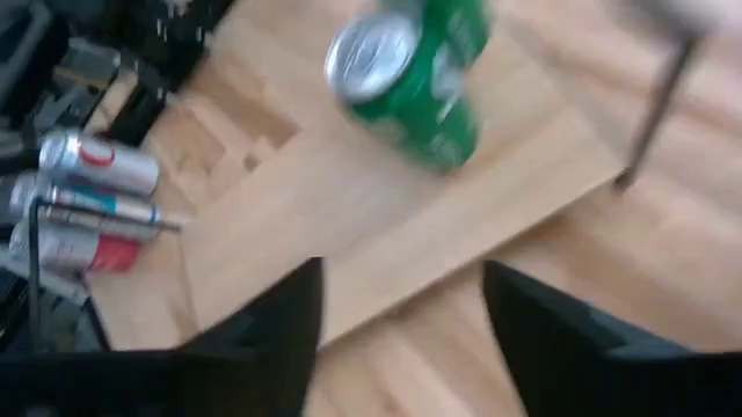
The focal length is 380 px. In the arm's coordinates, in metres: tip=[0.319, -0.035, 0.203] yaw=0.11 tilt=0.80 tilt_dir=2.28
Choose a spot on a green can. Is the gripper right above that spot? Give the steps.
Green can: pixel (392, 71)
Spot straight below the gripper: (532, 298)
Gap right in the picture: about -0.028 m
Gap up in the picture: about 0.102 m
Picture right, in the arm's axes = (cos(yaw), sin(yaw)) = (cos(0.11), sin(0.11)) = (0.994, 0.110)
Picture up, in the arm's axes = (-sin(yaw), cos(yaw)) = (-0.110, 0.994)
Move = gap right * picture right + gap up * picture up = -0.028 * (0.994, 0.110) + 0.102 * (-0.110, 0.994) = (-0.039, 0.098) m
Target = tip + move = (0.319, -0.035) + (-0.039, 0.098) = (0.280, 0.063) m
Distance to move = sqrt((-0.039)^2 + 0.098^2) = 0.105 m
Lined up (within 0.02 m)? 0.105 >= 0.02, so no
